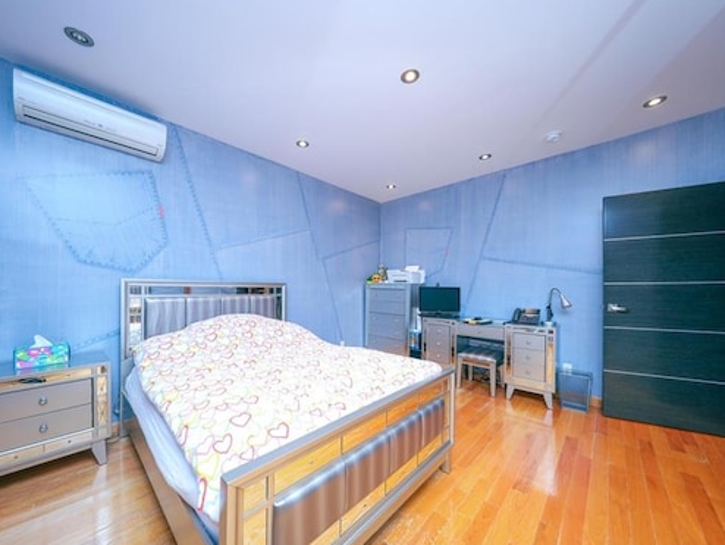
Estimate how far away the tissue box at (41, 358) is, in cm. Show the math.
Opposite edges: (13, 359), (70, 354)
Physical span ≈ 38.8 cm
Span in the image = sqrt((70 - 13)^2 + (359 - 354)^2) = 57 px
Focal length ≈ 310 px
Distance = focal length * physical span / span in the image = 310 * 38.8 / 57 = 211.0 cm
